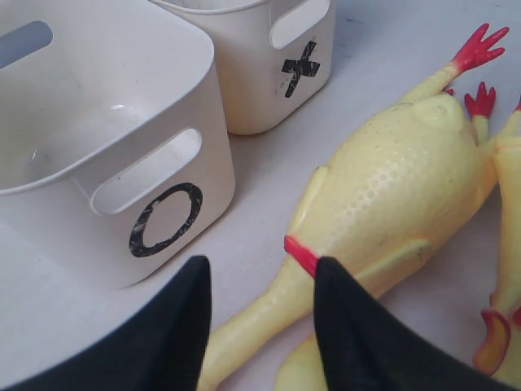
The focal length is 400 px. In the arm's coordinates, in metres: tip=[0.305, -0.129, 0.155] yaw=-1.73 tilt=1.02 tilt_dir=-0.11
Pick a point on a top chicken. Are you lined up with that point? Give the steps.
Top chicken: at (399, 172)
Going straight down, the gripper lands at: (281, 380)
Gap right in the image ≈ 0.067 m
Gap up in the image ≈ 0.086 m
Image right, in the arm's axes = (cos(yaw), sin(yaw)) = (cos(-1.73), sin(-1.73)) = (-0.159, -0.987)
Image up, in the arm's axes = (-sin(yaw), cos(yaw)) = (0.987, -0.159)
Move = gap right * image right + gap up * image up = 0.067 * (-0.159, -0.987) + 0.086 * (0.987, -0.159) = (0.074, -0.080) m
Target = tip + move = (0.305, -0.129) + (0.074, -0.080) = (0.379, -0.209) m
Length of the move = sqrt(0.074^2 + (-0.080)^2) = 0.109 m
Lined up (within 0.02 m)? 0.109 >= 0.02, so no
